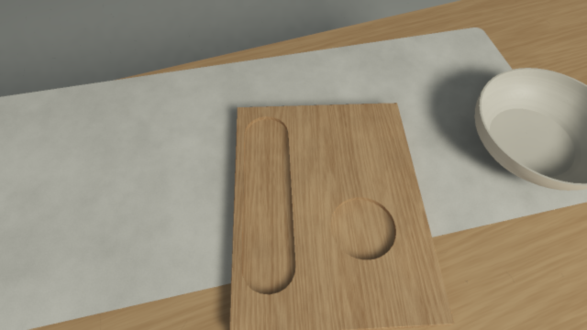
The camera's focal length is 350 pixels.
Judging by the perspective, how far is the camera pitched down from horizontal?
Approx. 60°
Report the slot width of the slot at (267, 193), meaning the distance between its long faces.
Approx. 0.040 meters
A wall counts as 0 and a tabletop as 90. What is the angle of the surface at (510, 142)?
Approx. 90°
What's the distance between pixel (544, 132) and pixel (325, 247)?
Approx. 0.244 meters
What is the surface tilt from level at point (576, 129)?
Approx. 32°
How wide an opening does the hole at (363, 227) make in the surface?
Approx. 0.051 meters
